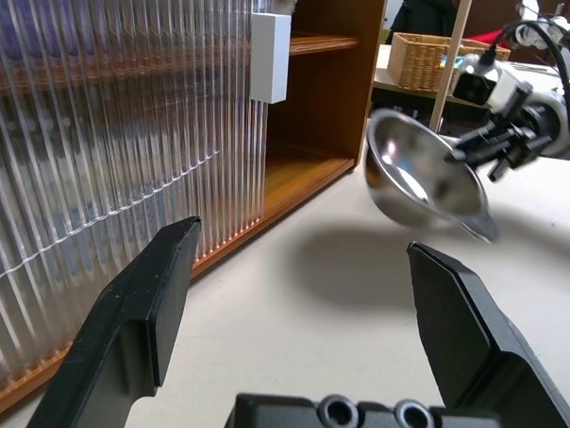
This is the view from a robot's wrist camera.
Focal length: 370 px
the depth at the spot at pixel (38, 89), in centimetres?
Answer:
around 15.9 cm
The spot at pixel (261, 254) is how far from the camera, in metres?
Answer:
around 0.339 m
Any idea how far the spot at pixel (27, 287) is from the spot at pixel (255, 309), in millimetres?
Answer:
around 147 mm
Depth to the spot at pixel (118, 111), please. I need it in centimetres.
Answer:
around 19.4 cm
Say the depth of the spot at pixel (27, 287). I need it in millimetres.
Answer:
around 185 mm
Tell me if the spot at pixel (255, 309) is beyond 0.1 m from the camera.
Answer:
yep
